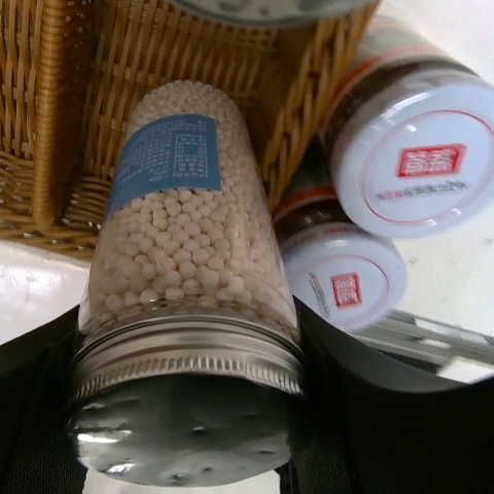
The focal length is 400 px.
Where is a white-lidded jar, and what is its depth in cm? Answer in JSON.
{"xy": [425, 139], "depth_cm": 13.1}
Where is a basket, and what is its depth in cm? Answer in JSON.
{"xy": [11, 95], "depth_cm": 21.0}
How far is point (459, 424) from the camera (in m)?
0.044
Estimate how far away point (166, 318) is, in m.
0.086
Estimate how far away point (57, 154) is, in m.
0.182
